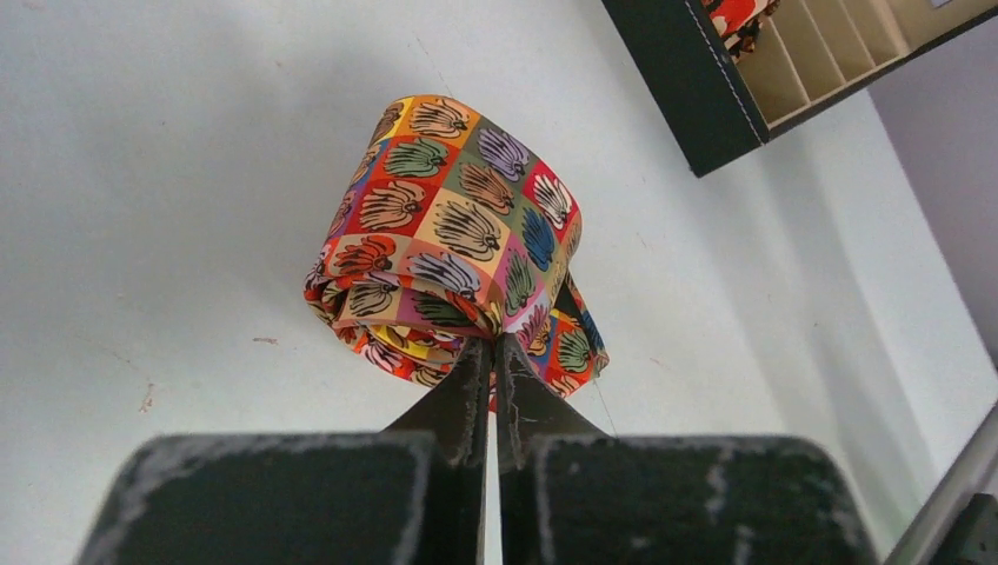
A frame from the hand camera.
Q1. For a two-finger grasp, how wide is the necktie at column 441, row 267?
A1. 3.4 inches

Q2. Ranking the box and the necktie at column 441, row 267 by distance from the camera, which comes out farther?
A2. The box

